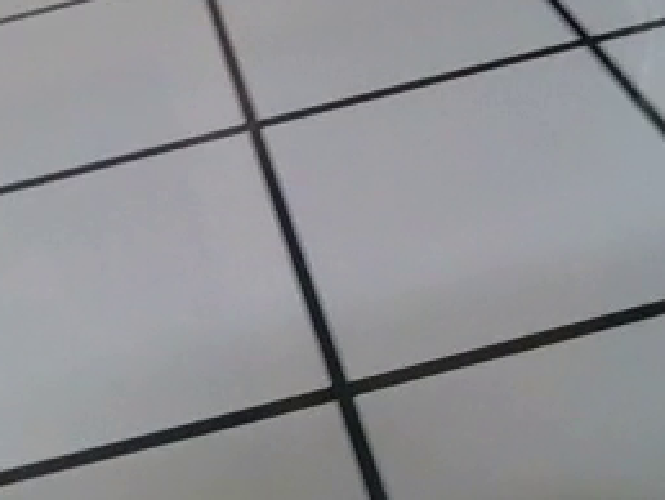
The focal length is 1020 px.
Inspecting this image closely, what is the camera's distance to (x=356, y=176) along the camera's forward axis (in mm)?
269

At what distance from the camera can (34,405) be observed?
224 mm

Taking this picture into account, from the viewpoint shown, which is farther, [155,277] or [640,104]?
[640,104]

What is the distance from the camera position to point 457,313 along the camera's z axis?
9.11 inches

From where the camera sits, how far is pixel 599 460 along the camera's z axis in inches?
7.89

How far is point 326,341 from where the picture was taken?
0.752ft

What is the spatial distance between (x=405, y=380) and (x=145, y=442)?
0.06 metres

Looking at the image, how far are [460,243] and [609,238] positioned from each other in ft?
0.11

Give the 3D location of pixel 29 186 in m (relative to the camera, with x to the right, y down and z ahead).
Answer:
(-0.086, -0.018, 0.282)

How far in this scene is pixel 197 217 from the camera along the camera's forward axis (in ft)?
0.87

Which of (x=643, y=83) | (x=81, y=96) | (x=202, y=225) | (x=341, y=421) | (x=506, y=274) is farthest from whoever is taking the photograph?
(x=81, y=96)

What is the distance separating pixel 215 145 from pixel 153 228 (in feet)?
0.12

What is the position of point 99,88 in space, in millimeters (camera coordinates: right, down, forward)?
(-74, -51, 314)

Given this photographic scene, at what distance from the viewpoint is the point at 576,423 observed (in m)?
0.21

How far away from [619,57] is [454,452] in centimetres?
14.1

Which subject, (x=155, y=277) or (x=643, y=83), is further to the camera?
(x=643, y=83)

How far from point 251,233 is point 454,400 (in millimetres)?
73

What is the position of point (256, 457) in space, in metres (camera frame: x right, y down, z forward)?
(-0.016, 0.042, 0.208)

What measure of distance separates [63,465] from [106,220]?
0.08m

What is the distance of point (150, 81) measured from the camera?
0.32 meters

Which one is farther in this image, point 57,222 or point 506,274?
point 57,222

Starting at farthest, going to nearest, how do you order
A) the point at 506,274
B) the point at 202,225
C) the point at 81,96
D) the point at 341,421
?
1. the point at 81,96
2. the point at 202,225
3. the point at 506,274
4. the point at 341,421

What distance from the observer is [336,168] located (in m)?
0.27
